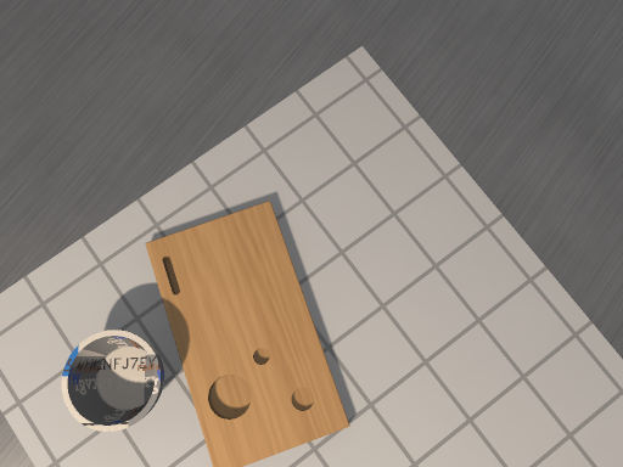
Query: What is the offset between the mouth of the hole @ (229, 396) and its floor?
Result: 8 mm
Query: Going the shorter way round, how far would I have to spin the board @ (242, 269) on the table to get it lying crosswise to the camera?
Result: 70 degrees
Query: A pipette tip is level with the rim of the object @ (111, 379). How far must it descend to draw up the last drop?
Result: 28 mm
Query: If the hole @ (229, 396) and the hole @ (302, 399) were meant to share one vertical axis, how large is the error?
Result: 41 mm
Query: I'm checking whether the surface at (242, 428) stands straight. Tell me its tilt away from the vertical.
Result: 90 degrees
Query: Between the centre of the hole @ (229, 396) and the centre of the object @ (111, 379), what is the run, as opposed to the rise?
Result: 59 mm
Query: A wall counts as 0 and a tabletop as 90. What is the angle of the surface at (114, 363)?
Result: 90 degrees
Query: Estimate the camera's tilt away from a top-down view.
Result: 12 degrees
